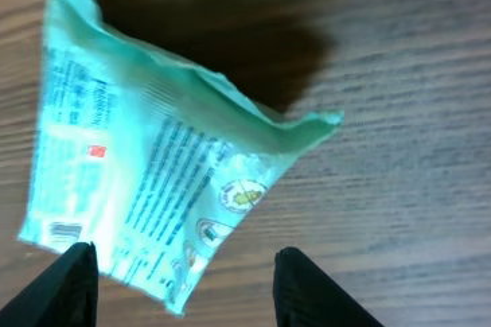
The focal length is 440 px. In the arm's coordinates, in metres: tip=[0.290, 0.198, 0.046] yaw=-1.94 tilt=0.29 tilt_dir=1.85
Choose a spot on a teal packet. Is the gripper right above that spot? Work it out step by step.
Teal packet: pixel (164, 154)
Going straight down, the gripper lands at: (212, 186)
Error right in the picture ≈ -0.013 m
Error up in the picture ≈ 0.007 m
Picture right, in the arm's axes = (cos(yaw), sin(yaw)) = (cos(-1.94), sin(-1.94)) = (-0.361, -0.933)
Picture up, in the arm's axes = (-sin(yaw), cos(yaw)) = (0.933, -0.361)
Move = error right * picture right + error up * picture up = -0.013 * (-0.361, -0.933) + 0.007 * (0.933, -0.361) = (0.011, 0.010) m
New position = tip + move = (0.290, 0.198) + (0.011, 0.010) = (0.301, 0.208) m
Length of the move = sqrt(0.011^2 + 0.010^2) = 0.015 m
Lined up (within 0.02 m)? 0.015 < 0.02, so yes
